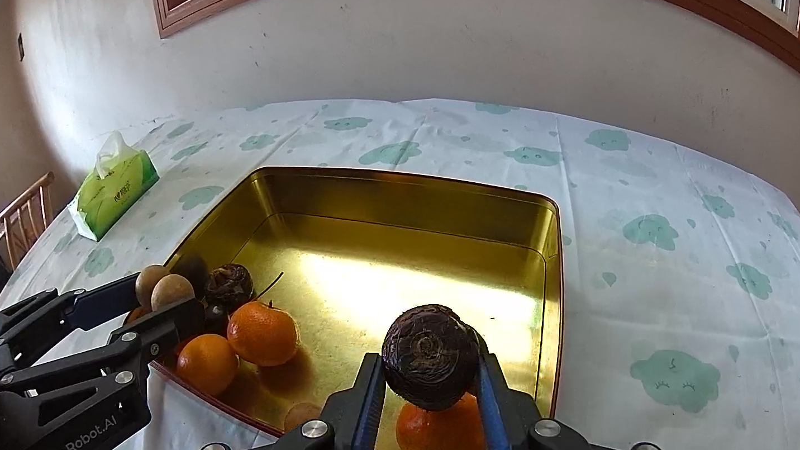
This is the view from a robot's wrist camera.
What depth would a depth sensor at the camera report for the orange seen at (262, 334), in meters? Maybe 0.163 m.
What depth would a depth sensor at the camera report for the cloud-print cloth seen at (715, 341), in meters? Maybe 0.182 m.
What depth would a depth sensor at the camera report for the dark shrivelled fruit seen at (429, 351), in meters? Maybe 0.112 m.
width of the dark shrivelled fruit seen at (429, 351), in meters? About 0.034 m, judging by the image.
